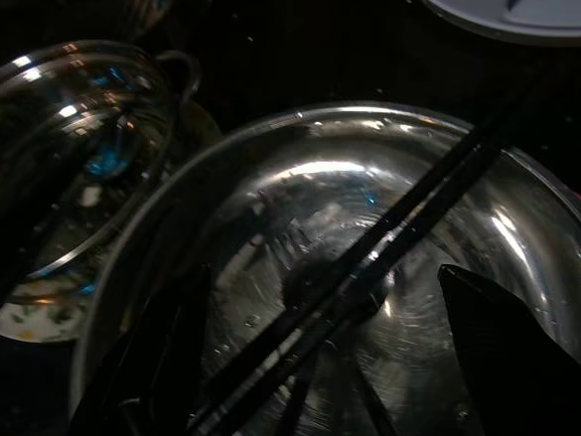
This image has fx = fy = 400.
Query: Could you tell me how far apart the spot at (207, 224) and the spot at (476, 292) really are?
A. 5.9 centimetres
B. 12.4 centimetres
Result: B
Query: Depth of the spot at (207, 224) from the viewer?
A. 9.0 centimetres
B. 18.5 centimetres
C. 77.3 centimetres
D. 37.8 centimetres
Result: B
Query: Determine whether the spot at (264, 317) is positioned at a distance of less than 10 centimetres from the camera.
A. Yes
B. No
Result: B
